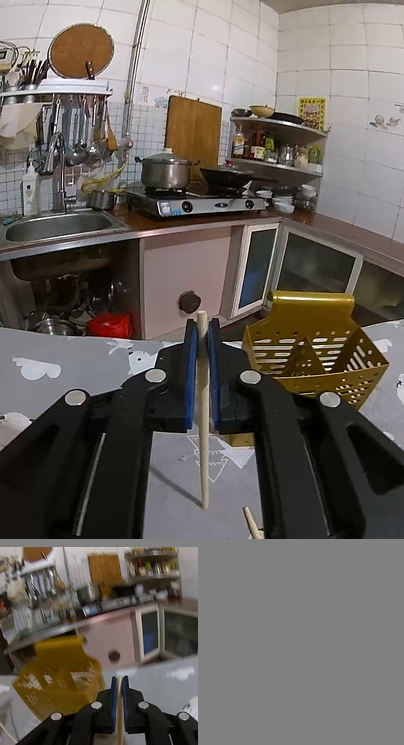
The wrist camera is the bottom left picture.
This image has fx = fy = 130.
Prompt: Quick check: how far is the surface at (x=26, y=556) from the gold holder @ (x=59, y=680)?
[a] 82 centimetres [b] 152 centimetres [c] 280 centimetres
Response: b

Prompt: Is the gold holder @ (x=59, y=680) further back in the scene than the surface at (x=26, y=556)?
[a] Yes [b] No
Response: b

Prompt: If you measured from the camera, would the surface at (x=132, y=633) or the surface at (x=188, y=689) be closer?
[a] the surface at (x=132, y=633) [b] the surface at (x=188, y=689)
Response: b

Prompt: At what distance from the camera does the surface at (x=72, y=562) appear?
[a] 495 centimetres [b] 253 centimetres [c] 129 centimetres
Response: c

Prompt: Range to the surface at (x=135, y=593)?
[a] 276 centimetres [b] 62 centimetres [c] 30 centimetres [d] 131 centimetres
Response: d

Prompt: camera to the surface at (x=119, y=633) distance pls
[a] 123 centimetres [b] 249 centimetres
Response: a

